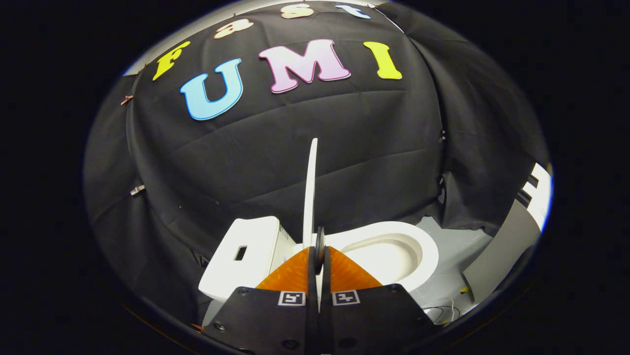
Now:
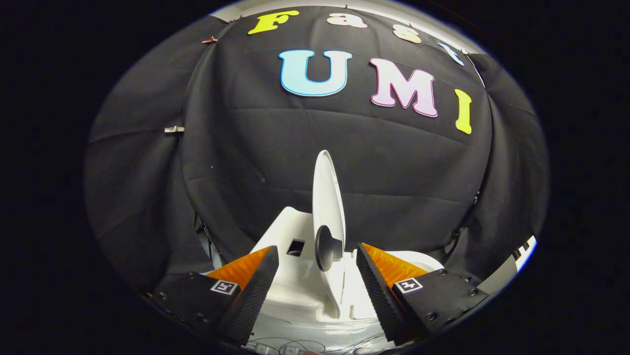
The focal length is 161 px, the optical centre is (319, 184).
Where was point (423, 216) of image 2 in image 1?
[388, 178]
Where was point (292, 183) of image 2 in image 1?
[239, 196]
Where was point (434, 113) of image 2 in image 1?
[346, 73]
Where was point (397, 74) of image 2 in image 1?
[291, 55]
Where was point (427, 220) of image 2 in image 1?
[395, 180]
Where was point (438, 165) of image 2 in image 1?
[377, 122]
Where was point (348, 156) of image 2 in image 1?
[274, 152]
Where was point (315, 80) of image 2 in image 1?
[216, 99]
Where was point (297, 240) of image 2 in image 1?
[242, 247]
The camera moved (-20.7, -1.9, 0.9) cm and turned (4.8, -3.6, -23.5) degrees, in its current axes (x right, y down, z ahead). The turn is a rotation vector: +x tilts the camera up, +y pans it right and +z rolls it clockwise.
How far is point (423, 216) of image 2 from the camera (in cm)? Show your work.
Same point in image 1: (388, 178)
Lens distortion: too large to triangulate
Estimated depth ≈ 76.4 cm
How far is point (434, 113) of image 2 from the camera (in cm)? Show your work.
Same point in image 1: (346, 73)
Lens distortion: too large to triangulate
Estimated depth ≈ 57.6 cm
